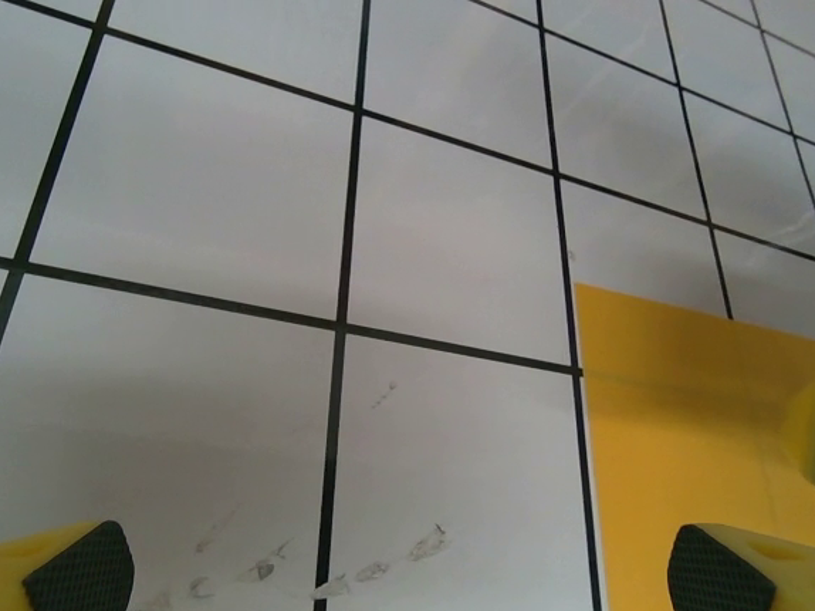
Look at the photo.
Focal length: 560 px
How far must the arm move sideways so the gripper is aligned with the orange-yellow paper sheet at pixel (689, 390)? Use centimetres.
About 13.1 centimetres to the right, I think.
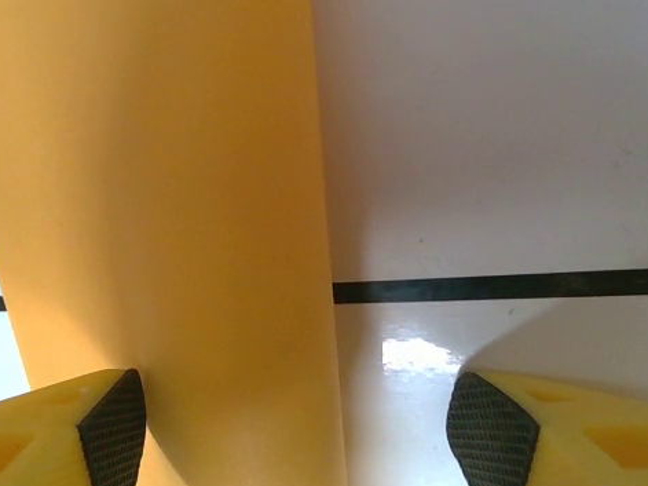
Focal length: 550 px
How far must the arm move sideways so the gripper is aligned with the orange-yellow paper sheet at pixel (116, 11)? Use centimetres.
About 3.1 centimetres to the left, I think.
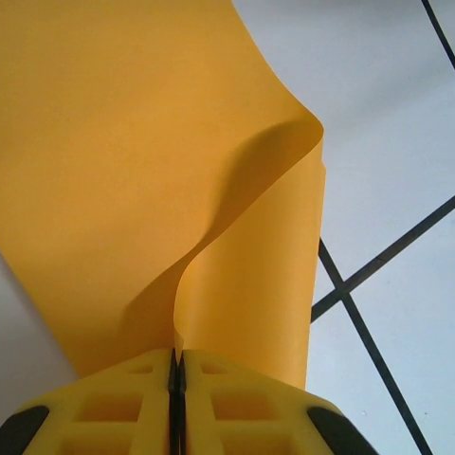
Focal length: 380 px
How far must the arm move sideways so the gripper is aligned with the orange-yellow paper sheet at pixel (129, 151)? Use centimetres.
About 1.3 centimetres to the left, I think.
